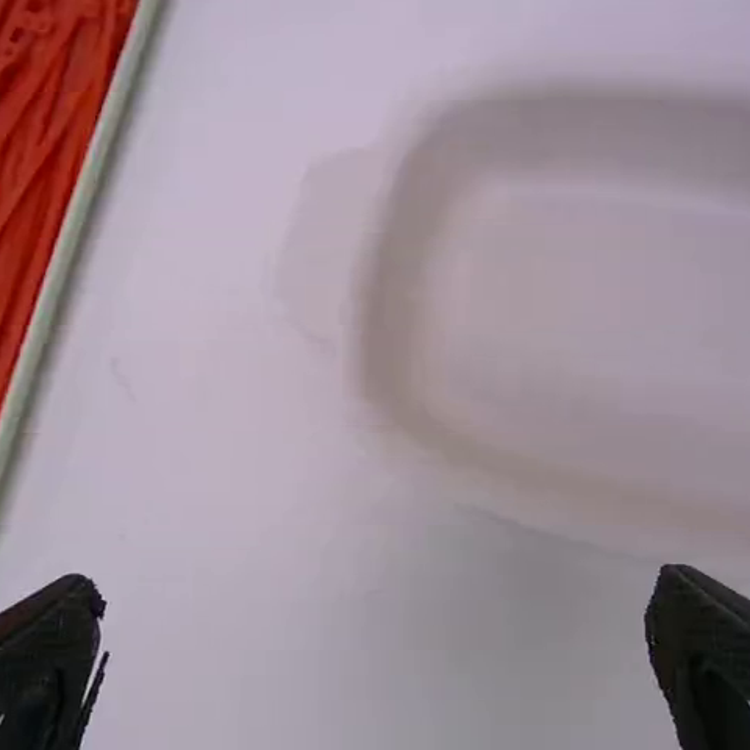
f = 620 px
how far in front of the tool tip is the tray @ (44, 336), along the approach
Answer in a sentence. I'd say 16.5 centimeters.
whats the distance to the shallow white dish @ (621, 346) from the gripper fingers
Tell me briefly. My estimate: 15.4 centimeters.
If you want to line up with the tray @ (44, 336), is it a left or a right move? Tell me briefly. The tray @ (44, 336)? left.
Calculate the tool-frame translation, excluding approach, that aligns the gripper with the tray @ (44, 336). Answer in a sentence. Go 13.7 centimeters to the left and 2.1 centimeters down.
